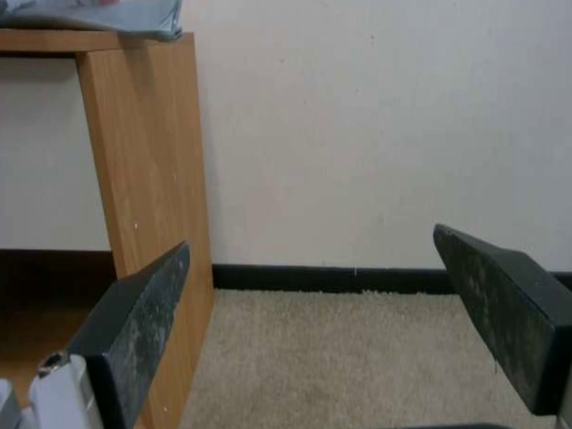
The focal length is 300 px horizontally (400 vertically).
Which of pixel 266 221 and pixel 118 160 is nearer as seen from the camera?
pixel 118 160

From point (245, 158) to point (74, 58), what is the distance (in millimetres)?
420

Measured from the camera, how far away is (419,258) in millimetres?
768

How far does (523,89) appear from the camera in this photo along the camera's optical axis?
62.2 cm

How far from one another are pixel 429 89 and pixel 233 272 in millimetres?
548

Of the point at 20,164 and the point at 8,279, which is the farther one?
the point at 8,279

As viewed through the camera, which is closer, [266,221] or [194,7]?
[194,7]

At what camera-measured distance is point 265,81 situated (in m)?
0.618

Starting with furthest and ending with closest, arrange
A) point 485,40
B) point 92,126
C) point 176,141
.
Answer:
point 485,40
point 176,141
point 92,126

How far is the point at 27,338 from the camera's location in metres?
0.536

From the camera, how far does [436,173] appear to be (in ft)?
2.252

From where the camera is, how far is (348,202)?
0.712 meters

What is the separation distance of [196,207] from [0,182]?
30.2 centimetres

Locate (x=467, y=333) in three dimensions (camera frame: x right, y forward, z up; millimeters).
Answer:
(416, 684, -204)

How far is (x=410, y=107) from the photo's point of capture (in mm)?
636

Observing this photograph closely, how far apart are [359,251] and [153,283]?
70.6 centimetres

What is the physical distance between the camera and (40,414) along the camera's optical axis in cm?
6.2

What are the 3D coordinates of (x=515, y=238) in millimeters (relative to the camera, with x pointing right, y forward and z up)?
(575, 745, -46)

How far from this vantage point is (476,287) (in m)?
0.099

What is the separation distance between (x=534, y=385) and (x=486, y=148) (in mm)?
718

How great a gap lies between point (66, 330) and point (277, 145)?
48.2 centimetres

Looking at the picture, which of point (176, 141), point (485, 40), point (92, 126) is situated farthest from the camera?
point (485, 40)

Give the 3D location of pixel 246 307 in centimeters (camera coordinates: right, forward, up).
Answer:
(-9.3, 73.0, -16.7)
